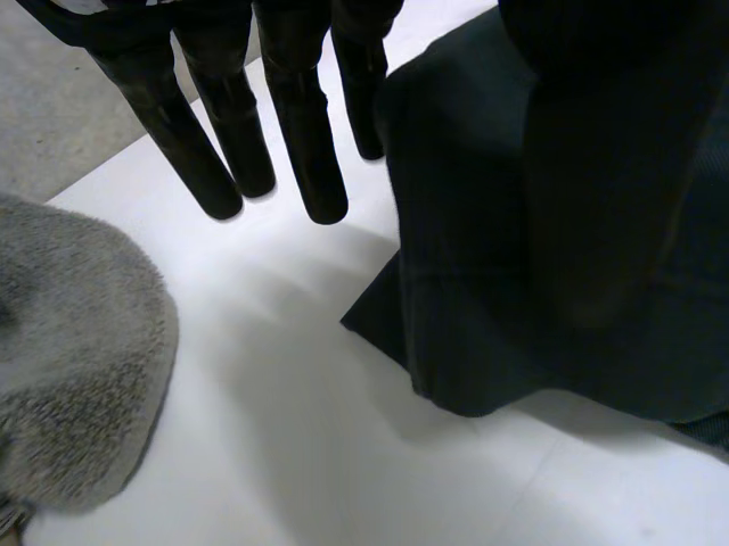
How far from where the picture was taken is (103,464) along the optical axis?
167mm

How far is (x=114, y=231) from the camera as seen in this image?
27.7 cm
